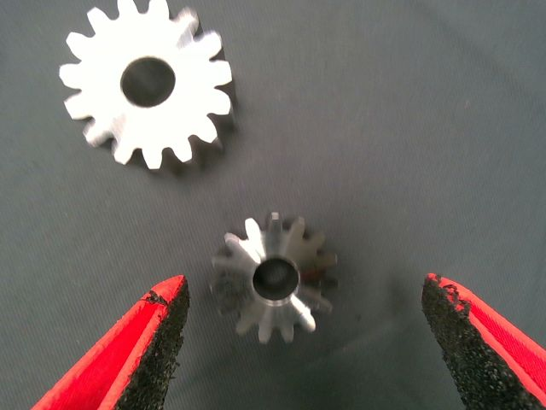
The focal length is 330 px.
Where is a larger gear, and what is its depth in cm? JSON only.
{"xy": [147, 84], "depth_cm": 10.4}
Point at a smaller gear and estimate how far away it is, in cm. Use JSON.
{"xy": [275, 277], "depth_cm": 11.8}
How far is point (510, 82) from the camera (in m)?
0.13
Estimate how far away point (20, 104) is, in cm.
12.0
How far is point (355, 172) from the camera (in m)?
0.13
